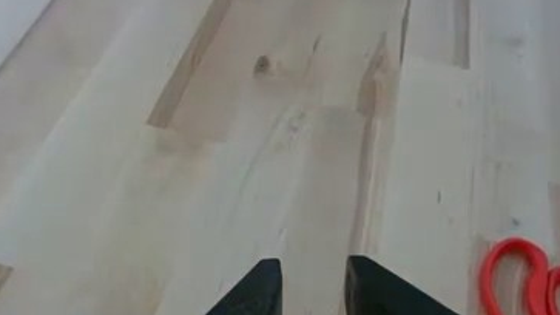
Depth reading at the point at x=344, y=57? Answer in cm. 32.5 cm
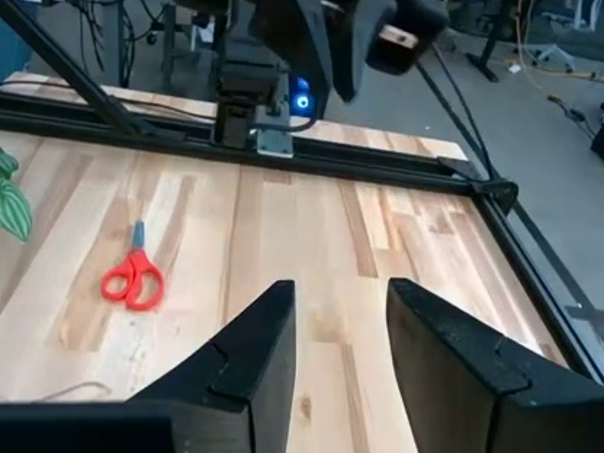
Depth reading at the point at x=381, y=301? Answer in cm. 49.8 cm
